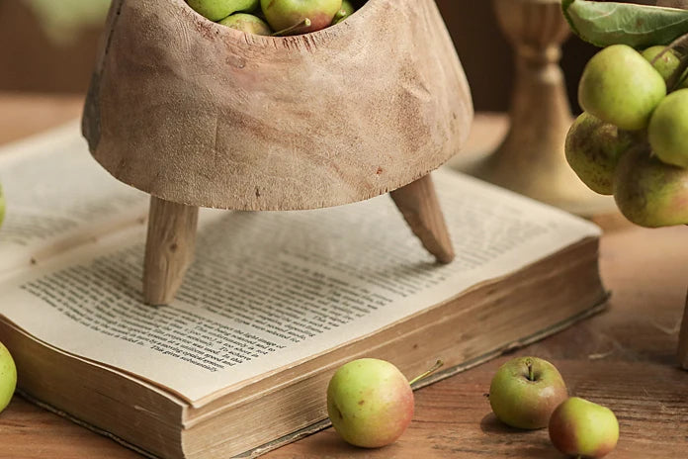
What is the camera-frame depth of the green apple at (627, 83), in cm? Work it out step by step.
Edges: (587, 63), (655, 108)
Real size parallel to the image plane ≈ 3.2 cm
Apparent size = √((655 − 587)² + (108 − 63)²) = 82 px
Focal length ≈ 3170 px
Distance = focal length × real size ÷ apparent size = 3170 × 3.2 ÷ 82 = 123.7 cm
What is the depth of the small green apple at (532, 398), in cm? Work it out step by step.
Edges: (487, 395), (567, 395)
Real size parallel to the image plane ≈ 3.3 cm
Apparent size = 567 − 487 = 80 px
Distance = focal length × real size ÷ apparent size = 3170 × 3.3 ÷ 80 = 130.8 cm
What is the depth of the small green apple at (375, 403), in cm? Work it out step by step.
Edges: (370, 358), (370, 449)
Real size parallel to the image plane ≈ 3.7 cm
Apparent size = 449 − 358 = 91 px
Distance = focal length × real size ÷ apparent size = 3170 × 3.7 ÷ 91 = 128.9 cm
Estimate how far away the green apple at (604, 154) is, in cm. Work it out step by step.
Edges: (613, 126), (585, 185)
Real size parallel to the image plane ≈ 2.7 cm
Apparent size = √((613 − 585)² + (185 − 126)²) = 65 px
Distance = focal length × real size ÷ apparent size = 3170 × 2.7 ÷ 65 = 131.7 cm
